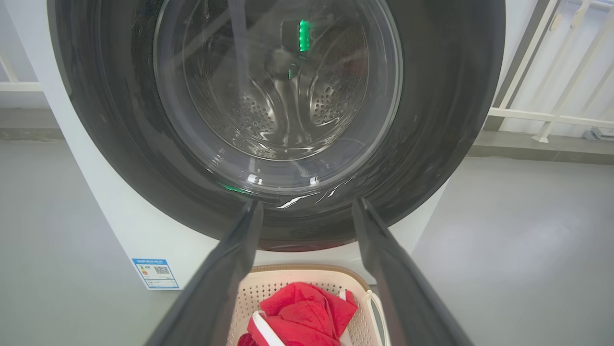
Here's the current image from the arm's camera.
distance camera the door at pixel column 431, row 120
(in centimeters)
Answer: about 32.7 cm
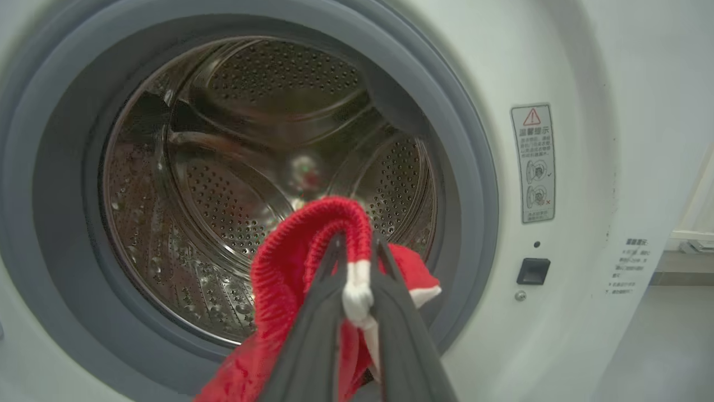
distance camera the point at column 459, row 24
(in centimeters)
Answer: about 15.1 cm
